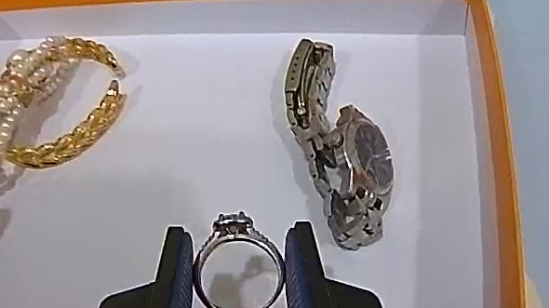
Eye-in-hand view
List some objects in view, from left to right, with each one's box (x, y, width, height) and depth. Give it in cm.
1. gold bracelet: [5, 38, 121, 130], 19.3 cm
2. silver wristwatch: [284, 39, 110, 210], 15.2 cm

